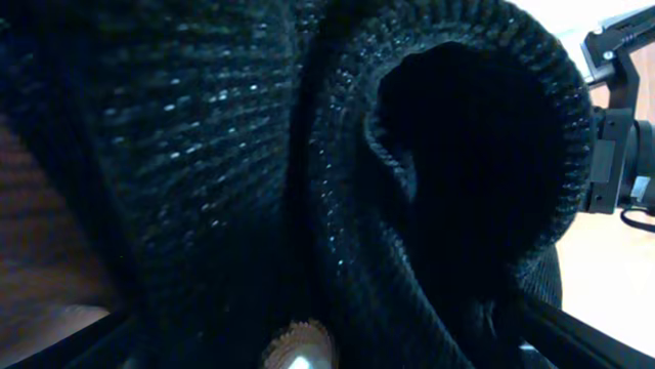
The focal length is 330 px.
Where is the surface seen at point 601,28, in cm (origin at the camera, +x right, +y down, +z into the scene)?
(18.3, -10.6, 22.3)

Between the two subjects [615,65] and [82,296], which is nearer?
[82,296]

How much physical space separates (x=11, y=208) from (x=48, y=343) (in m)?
0.033

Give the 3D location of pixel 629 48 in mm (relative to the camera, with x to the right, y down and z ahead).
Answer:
(197, -90, 217)

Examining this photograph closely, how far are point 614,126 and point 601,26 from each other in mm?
77

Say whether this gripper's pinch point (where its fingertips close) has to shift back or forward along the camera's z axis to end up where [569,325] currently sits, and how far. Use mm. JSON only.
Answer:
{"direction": "back", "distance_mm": 27}

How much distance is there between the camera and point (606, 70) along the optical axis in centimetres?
22.3

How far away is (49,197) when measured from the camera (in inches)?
3.15

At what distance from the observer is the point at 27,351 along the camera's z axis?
7.6 cm

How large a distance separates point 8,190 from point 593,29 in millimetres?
314

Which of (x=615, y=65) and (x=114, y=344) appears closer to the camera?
(x=114, y=344)

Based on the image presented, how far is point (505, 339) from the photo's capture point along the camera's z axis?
0.086 m

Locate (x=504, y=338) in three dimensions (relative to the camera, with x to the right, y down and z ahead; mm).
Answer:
(46, 40, 86)

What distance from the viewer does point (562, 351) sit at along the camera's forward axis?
68 millimetres

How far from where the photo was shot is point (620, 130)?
0.200 metres

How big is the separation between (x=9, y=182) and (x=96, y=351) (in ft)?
0.145

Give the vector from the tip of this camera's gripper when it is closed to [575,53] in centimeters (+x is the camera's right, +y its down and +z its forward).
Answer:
(17.3, -12.6, 13.5)

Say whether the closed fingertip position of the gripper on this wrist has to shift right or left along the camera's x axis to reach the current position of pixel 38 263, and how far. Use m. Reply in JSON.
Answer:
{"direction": "left", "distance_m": 0.068}

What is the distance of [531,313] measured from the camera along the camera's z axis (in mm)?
77

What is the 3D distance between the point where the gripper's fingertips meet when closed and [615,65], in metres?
0.256

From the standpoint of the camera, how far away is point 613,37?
21.7cm

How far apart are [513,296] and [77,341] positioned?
0.324ft

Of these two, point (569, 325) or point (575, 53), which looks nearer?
point (569, 325)

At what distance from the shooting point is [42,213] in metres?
0.079
